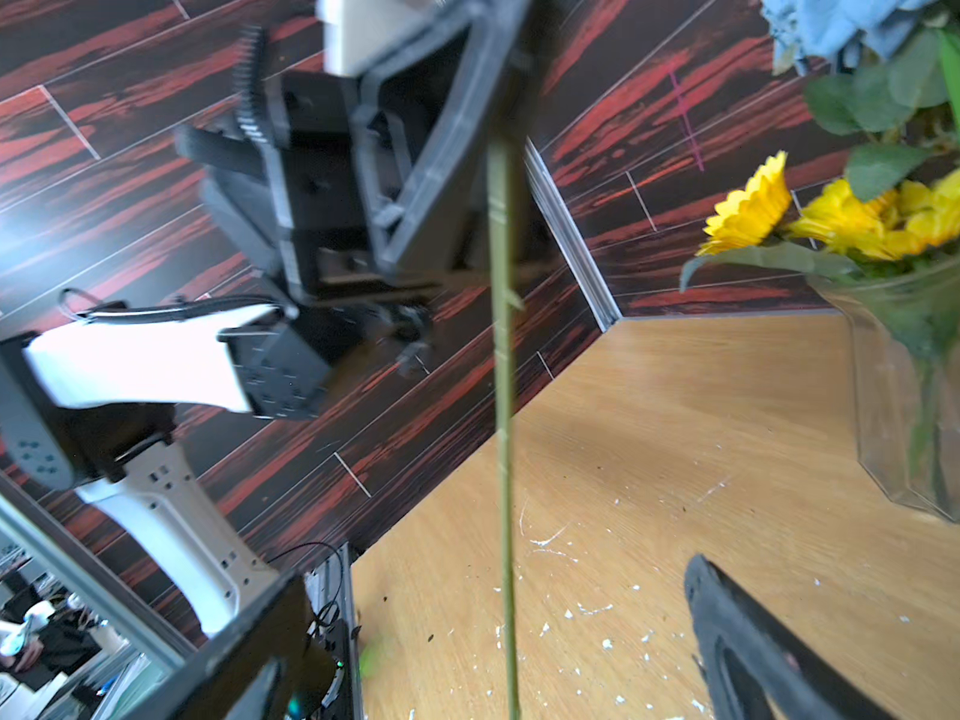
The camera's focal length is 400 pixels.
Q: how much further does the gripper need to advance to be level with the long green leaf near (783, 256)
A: 192 mm.
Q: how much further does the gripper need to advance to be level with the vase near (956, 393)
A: 155 mm.
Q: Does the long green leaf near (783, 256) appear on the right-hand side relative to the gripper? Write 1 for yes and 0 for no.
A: 1
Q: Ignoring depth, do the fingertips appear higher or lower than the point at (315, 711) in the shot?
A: Higher.
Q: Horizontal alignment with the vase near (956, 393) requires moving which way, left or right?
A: Right.
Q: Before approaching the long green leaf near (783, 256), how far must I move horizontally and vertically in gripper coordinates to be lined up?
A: Right by 183 mm and up by 27 mm.
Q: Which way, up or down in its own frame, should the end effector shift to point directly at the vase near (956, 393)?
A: Down.
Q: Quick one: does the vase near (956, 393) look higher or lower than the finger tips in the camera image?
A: Higher.
